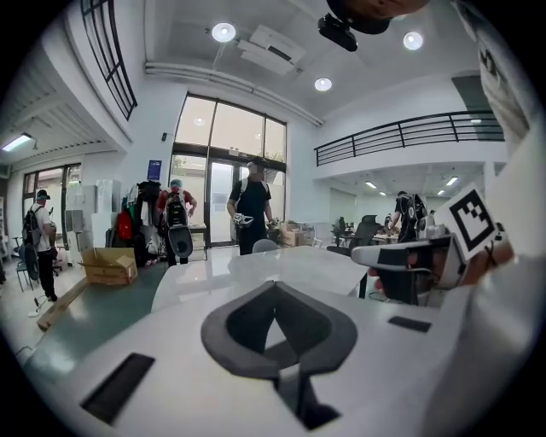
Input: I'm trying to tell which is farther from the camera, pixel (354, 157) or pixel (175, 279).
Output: It's pixel (354, 157).
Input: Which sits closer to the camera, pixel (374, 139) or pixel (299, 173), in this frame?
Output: Pixel (374, 139) is closer to the camera.
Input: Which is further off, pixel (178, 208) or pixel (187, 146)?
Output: It would be pixel (187, 146).
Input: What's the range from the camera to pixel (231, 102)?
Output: Somewhere near 3.26 meters.
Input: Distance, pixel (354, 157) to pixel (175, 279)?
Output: 4.94 meters
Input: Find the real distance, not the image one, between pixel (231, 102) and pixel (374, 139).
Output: ~4.69 meters
